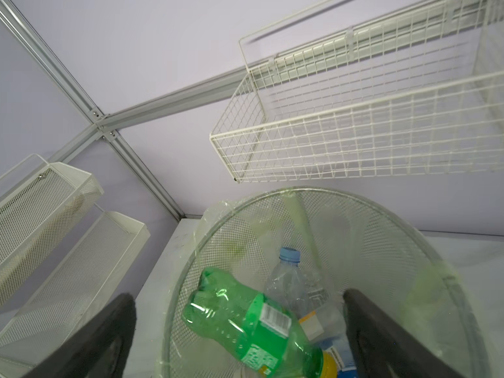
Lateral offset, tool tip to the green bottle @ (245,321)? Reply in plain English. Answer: Approximately 0.4 in right.
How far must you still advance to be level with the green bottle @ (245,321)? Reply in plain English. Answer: About 3.4 in along the axis.
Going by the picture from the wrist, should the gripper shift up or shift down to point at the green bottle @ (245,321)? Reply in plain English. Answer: Down, as the camera sees it.
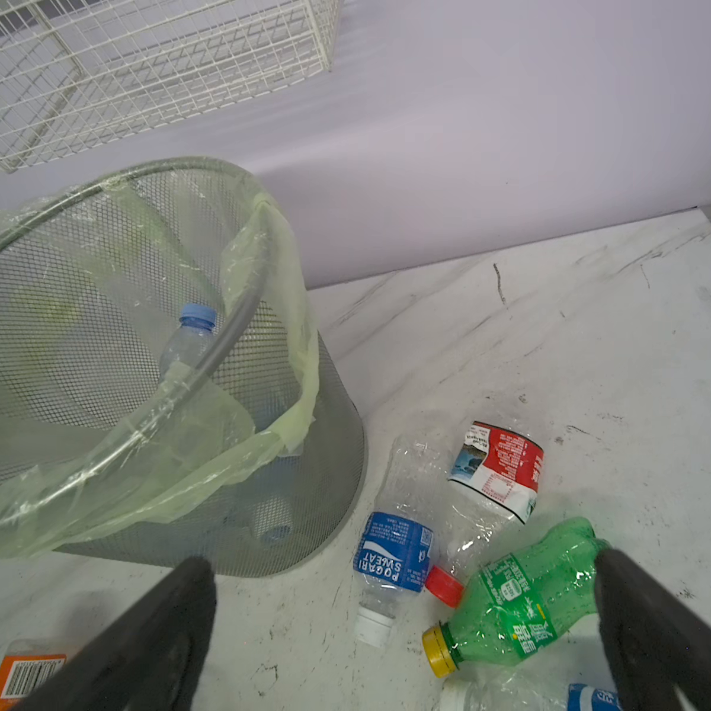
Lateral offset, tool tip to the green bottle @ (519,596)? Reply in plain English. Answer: Approximately 3.5 in right.
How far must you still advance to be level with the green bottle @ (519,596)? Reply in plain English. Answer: About 4.9 in along the axis.
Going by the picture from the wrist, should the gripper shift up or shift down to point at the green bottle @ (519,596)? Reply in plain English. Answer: Down, as the camera sees it.
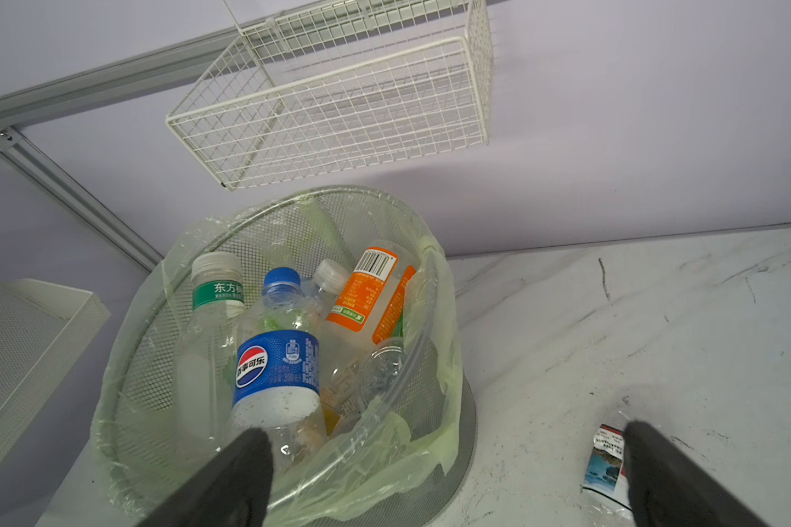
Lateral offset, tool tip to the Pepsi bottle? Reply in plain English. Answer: Approximately 4.5 in left.
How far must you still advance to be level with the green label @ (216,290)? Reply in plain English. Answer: About 8.0 in along the axis.
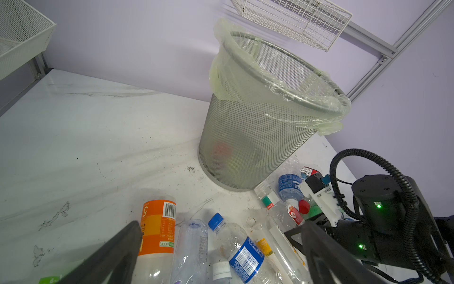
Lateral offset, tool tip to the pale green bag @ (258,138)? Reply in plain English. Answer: Approximately 2.5 in right.
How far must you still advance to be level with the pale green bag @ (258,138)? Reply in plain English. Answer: About 7.9 in along the axis.
